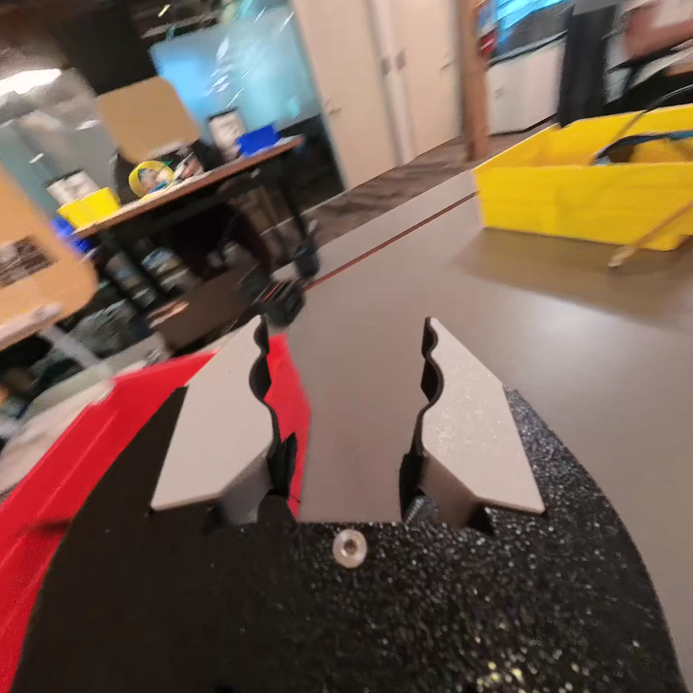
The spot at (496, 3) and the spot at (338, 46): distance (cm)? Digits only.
229.1
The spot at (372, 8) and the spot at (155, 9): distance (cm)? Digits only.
229.5
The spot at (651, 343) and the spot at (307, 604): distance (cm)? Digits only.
37.3
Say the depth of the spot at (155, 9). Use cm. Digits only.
259.5
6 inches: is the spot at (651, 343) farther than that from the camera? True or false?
true
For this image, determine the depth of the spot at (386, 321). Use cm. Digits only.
42.1
